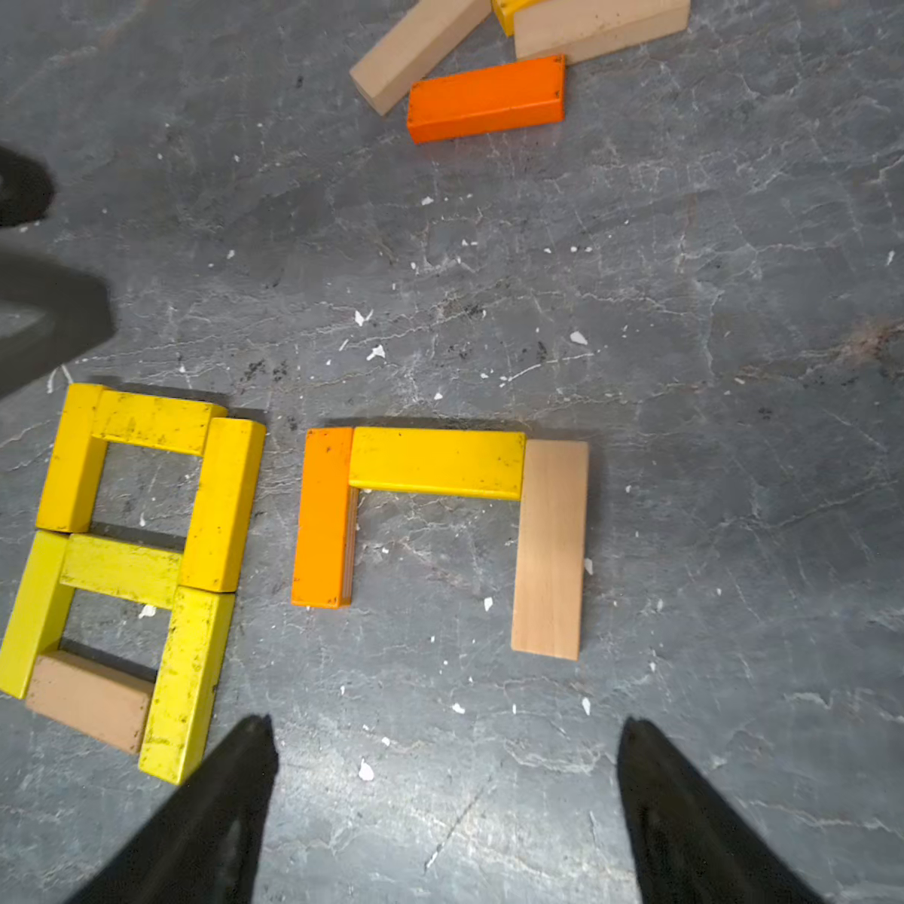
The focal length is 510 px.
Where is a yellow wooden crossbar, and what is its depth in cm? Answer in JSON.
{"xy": [437, 462], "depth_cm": 25.2}
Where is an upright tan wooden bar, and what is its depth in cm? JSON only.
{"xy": [548, 548], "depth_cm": 22.8}
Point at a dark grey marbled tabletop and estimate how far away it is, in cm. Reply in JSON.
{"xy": [852, 236], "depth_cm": 22.9}
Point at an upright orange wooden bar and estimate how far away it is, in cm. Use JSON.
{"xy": [323, 516], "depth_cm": 26.5}
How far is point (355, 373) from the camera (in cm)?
29.2
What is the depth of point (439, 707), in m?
0.243
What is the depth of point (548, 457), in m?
0.236
